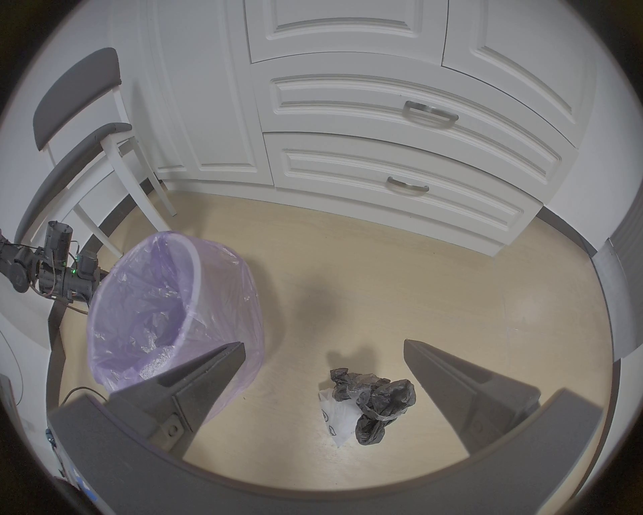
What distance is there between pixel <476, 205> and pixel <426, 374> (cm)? 49.8
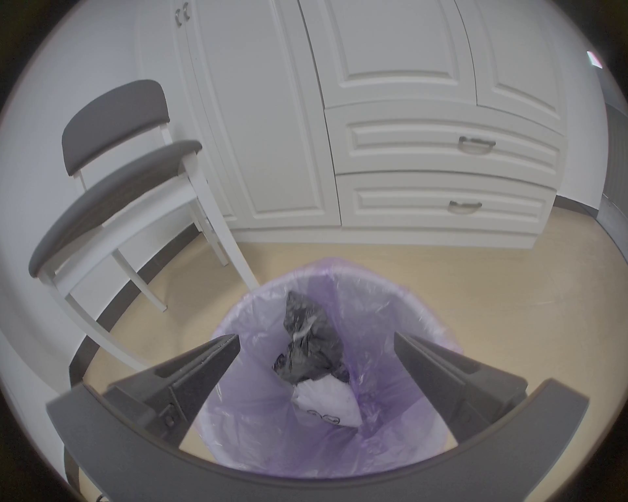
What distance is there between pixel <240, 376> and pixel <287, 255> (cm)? 52.1
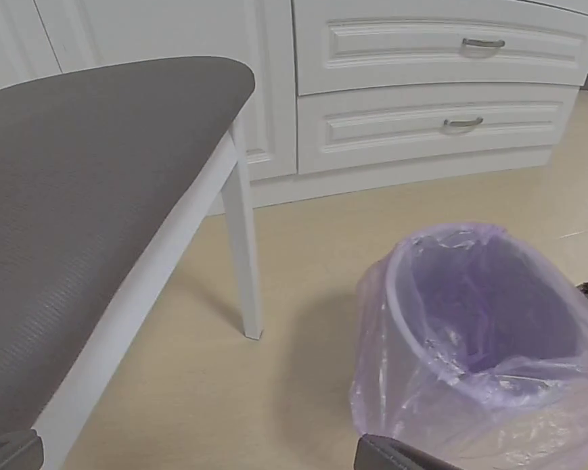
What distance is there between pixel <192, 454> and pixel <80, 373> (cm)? 37.9
